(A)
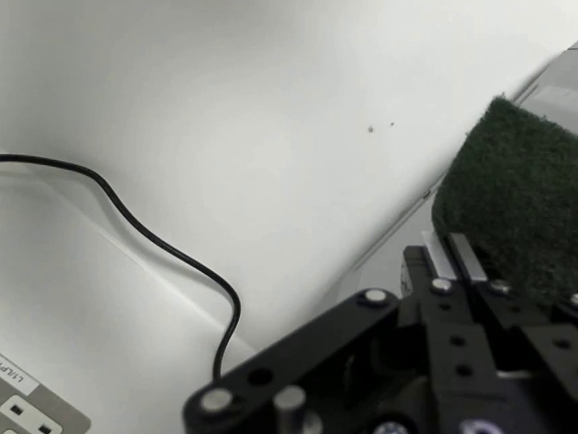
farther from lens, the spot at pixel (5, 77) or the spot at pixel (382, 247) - The spot at pixel (5, 77).
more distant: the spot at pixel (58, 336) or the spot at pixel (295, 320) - The spot at pixel (295, 320).
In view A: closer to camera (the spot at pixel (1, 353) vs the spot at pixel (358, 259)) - The spot at pixel (1, 353).
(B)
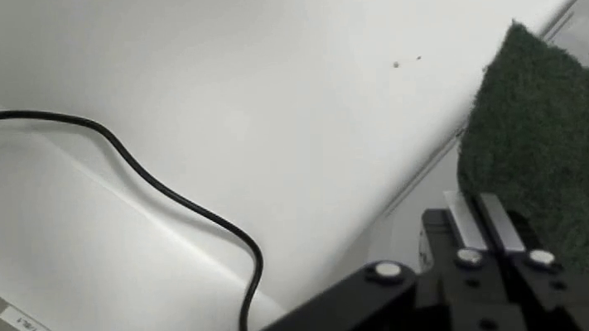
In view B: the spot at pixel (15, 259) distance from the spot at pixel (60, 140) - 0.137 m.
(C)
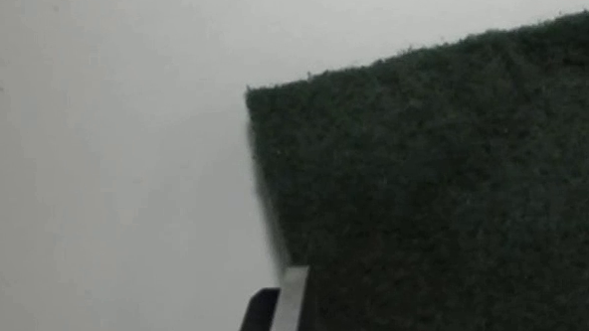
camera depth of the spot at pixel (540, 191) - 0.173 m.
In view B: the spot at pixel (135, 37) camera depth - 0.478 m.
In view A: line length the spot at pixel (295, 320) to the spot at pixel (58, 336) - 0.207 m.
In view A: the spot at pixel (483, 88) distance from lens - 0.361 m.
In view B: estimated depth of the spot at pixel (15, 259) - 0.424 m.
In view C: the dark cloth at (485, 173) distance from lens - 0.171 m.
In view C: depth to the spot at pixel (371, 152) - 0.166 m.
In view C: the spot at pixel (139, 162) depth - 0.169 m.
